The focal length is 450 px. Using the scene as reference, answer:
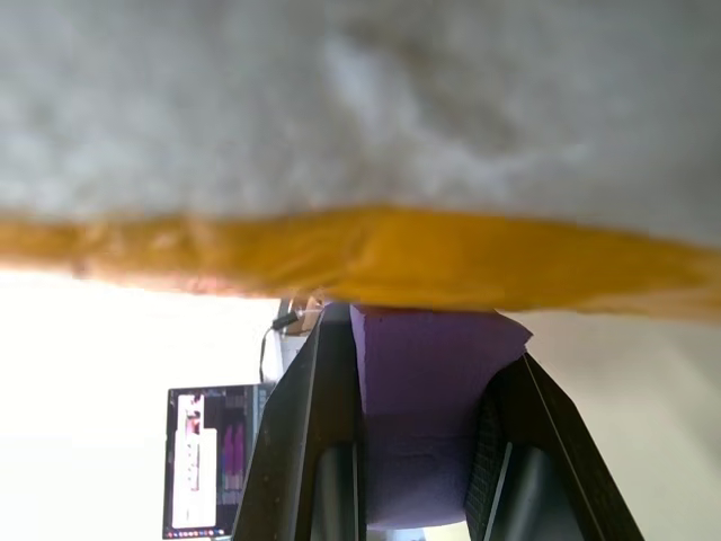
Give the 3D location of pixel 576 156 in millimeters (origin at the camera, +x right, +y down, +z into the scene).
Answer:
(32, -18, 66)

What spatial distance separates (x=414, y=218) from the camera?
0.067 metres

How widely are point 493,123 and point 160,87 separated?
4.8 cm

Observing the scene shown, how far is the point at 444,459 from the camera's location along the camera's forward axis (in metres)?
0.072

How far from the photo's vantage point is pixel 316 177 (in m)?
0.067

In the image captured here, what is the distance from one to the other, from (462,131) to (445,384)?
3.7cm

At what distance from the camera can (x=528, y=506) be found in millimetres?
65

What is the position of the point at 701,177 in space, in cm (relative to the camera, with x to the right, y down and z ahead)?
(5.5, -1.5, 7.0)

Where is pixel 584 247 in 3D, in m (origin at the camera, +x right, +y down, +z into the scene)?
(0.038, -0.004, 0.076)

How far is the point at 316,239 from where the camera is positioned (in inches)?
2.82

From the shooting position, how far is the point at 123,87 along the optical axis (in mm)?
67

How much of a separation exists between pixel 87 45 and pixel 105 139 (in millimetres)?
16

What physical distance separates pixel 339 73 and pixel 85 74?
0.042 m

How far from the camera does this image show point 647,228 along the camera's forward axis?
0.077 m

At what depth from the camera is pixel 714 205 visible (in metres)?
0.074

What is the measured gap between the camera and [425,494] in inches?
2.92

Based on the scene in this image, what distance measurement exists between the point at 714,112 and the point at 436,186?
0.135 feet

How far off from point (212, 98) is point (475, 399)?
0.059 meters
